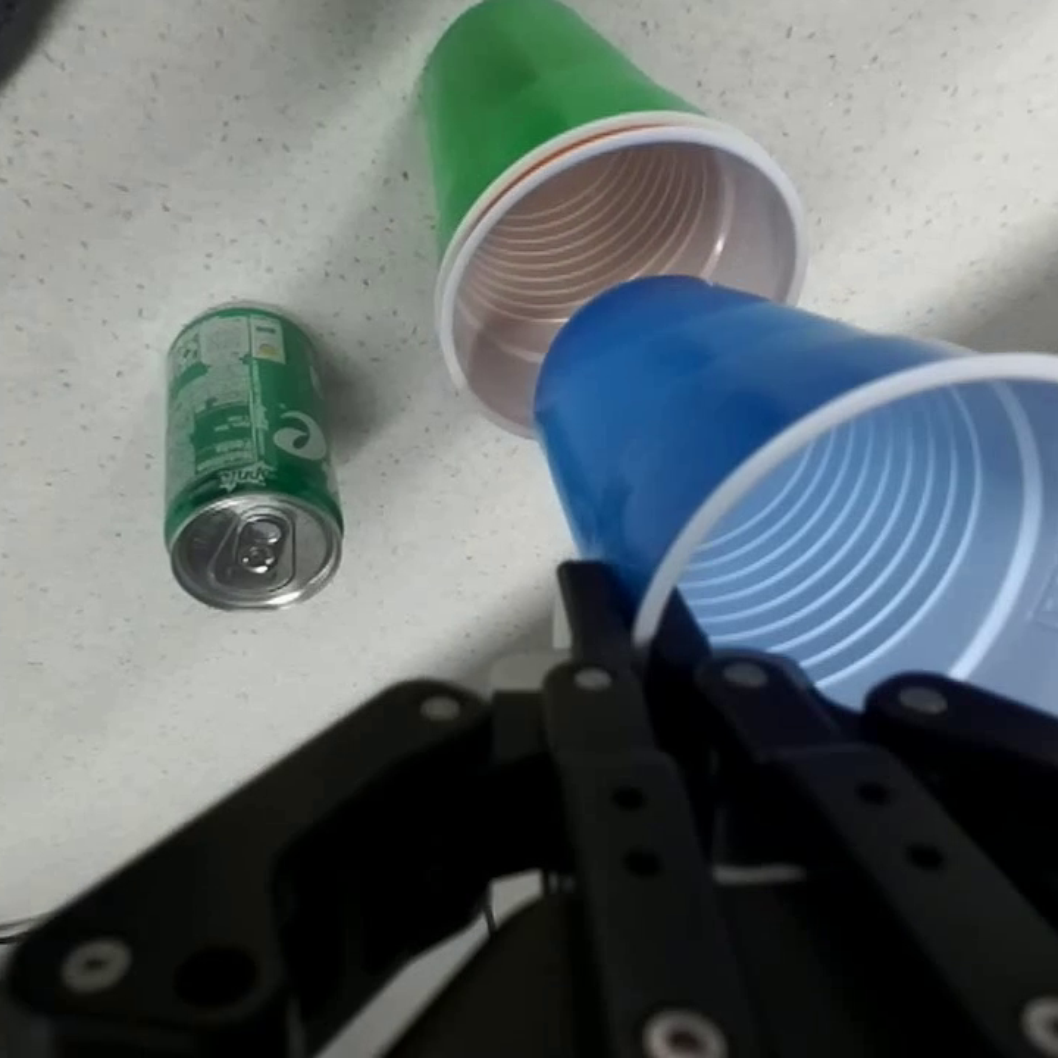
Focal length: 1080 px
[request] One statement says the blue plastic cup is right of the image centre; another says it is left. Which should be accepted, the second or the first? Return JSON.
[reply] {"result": "the first"}
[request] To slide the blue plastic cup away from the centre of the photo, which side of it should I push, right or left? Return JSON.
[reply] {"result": "left"}
